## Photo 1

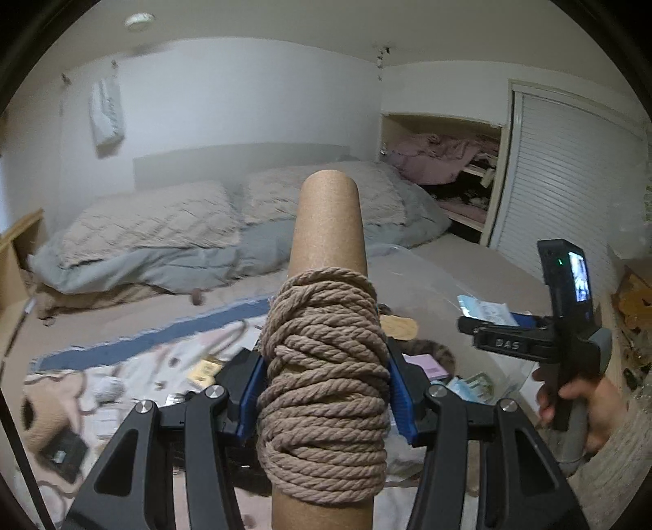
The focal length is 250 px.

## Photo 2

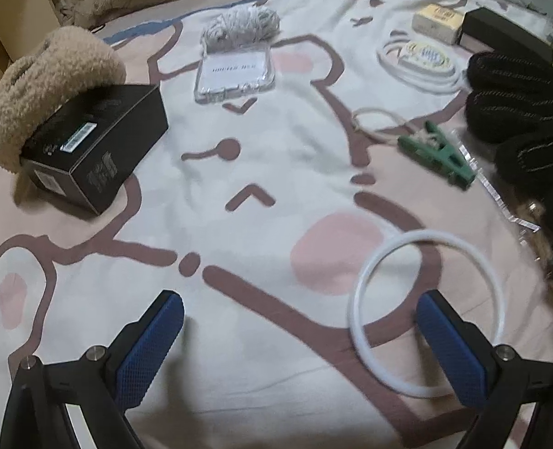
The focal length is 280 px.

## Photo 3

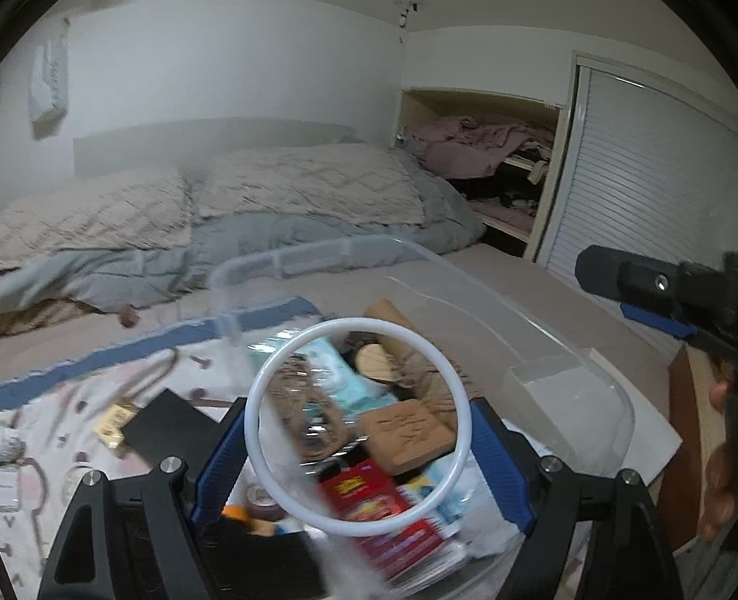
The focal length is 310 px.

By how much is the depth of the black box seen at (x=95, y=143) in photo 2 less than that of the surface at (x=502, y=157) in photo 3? 84.8cm.
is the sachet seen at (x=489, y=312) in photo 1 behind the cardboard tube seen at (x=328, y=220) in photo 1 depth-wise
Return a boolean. True
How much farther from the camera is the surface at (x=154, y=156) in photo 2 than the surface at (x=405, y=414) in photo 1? 12.3cm.
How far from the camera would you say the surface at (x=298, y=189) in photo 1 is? 91.2cm.
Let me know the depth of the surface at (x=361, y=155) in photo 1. 140.6cm.
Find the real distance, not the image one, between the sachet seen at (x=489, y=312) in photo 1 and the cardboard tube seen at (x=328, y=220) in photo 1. 23.7cm.
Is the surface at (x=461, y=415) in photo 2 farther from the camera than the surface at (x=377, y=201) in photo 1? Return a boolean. False
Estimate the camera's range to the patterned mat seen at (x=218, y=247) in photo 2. 14.8cm.
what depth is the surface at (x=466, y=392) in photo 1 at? 28.3cm.
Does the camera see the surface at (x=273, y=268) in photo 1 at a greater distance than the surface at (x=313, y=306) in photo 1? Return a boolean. True
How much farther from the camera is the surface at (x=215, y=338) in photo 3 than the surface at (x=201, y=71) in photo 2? 23.7cm.
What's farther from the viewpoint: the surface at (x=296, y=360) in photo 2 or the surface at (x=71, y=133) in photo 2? The surface at (x=71, y=133) in photo 2.
